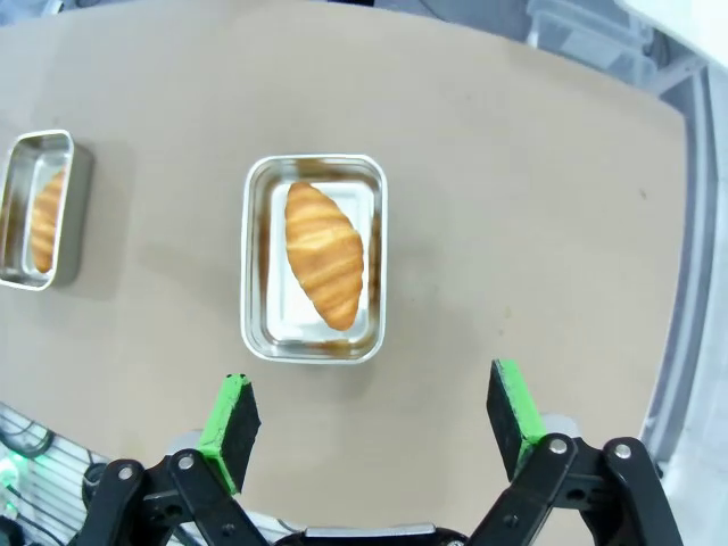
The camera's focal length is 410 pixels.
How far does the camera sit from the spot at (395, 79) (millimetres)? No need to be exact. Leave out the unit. 408
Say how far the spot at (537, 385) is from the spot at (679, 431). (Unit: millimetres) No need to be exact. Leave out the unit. 1464
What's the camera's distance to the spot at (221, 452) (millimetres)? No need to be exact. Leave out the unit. 98
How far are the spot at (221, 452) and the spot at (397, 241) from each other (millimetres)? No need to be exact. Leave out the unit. 331
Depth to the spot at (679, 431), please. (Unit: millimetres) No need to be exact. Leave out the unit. 1249
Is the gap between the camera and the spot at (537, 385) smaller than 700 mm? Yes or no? Yes.
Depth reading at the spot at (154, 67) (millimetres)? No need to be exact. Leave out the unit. 411
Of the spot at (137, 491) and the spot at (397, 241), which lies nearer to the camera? spot at (137, 491)
